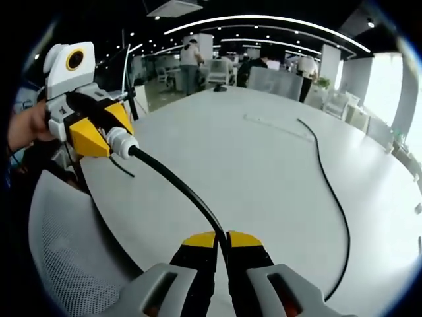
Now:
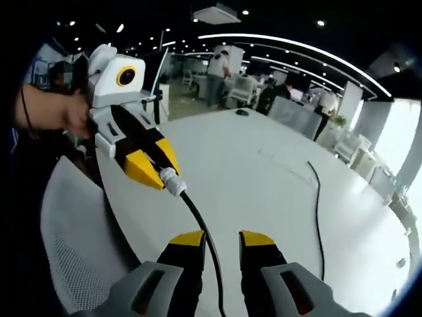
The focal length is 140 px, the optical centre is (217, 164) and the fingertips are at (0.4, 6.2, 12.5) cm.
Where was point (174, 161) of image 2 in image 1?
[126, 123]
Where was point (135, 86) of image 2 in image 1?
[86, 67]
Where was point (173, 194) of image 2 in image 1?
[120, 156]
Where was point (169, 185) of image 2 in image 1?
[115, 146]
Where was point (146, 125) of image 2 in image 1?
[98, 98]
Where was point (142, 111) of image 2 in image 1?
[97, 90]
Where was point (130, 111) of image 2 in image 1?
[84, 93]
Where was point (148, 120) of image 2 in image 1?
[101, 94]
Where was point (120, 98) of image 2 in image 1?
[73, 83]
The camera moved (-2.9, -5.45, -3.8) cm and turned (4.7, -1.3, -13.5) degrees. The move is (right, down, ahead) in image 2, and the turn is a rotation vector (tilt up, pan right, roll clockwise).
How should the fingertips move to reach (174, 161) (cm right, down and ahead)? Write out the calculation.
Same point in image 1: (126, 123)
Lens distortion: too large to triangulate
Depth by eye: about 15.1 cm
Right of the camera: about -4.8 cm
Down from the camera: about -0.3 cm
From the fingertips = (right, down, depth) - fingertips = (-4.8, -0.3, 15.1) - (0.4, 6.2, 12.5) = (-5.2, -6.5, 2.6) cm
Would the fingertips close on that exact spot? no
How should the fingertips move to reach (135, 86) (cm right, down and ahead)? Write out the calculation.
Same point in image 1: (86, 67)
Lens distortion: too large to triangulate
Depth by eye: about 13.9 cm
Right of the camera: about -10.8 cm
Down from the camera: about -10.3 cm
From the fingertips = (right, down, depth) - fingertips = (-10.8, -10.3, 13.9) - (0.4, 6.2, 12.5) = (-11.2, -16.5, 1.4) cm
Would the fingertips close on that exact spot? no
